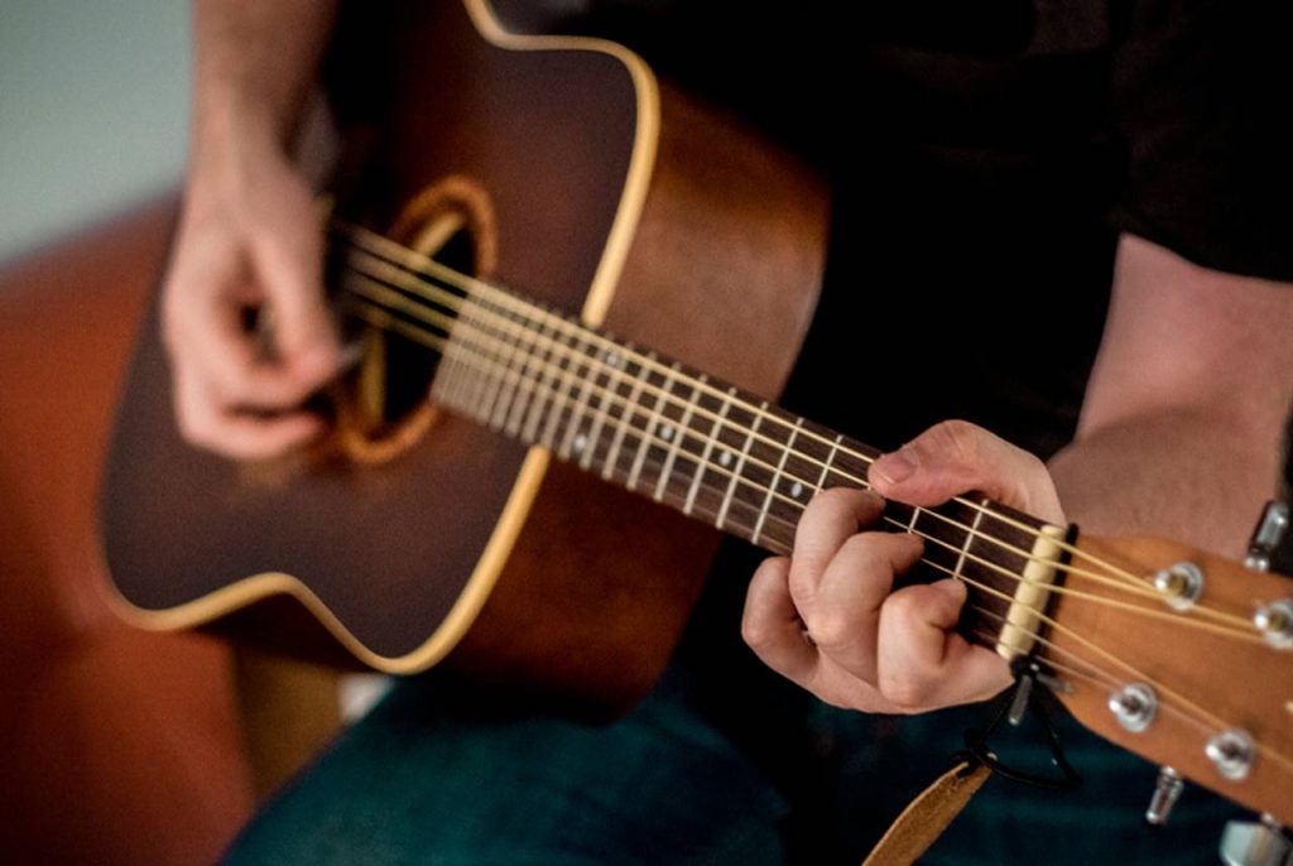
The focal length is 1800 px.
- Estimate the actual length of the soundhole rosette.
- Around 12.5 centimeters long.
- In this picture, how far from the camera is the soundhole rosette?
- It's 75.5 centimeters away.
